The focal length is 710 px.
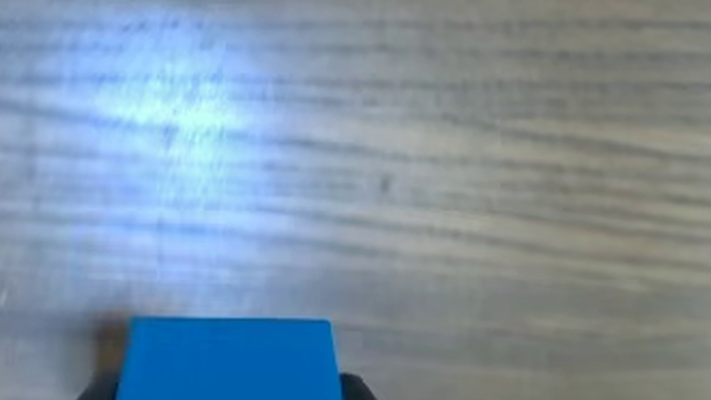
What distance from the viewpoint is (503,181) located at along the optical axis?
0.215 m

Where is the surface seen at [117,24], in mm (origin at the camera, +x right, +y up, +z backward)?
(-59, 44, -167)

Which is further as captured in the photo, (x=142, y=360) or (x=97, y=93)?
(x=97, y=93)

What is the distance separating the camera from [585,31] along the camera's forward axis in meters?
0.198

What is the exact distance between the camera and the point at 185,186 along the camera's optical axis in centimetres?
19.2

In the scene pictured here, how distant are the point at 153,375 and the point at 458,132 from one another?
0.140 meters

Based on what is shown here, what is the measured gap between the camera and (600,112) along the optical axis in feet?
0.694

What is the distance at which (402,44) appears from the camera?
18.8 cm

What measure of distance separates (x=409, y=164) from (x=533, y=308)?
0.071 meters

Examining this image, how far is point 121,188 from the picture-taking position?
188mm

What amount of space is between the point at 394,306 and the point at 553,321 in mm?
55

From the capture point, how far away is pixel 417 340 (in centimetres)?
23.8

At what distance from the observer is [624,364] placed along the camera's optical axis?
0.264 m

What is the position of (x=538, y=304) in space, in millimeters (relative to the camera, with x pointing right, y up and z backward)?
(57, -34, -242)

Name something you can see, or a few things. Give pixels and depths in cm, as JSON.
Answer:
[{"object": "table", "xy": [508, 54], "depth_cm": 19.7}]

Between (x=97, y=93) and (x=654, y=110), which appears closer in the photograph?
(x=97, y=93)

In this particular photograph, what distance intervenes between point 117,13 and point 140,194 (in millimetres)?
51

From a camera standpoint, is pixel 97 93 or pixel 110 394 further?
pixel 97 93
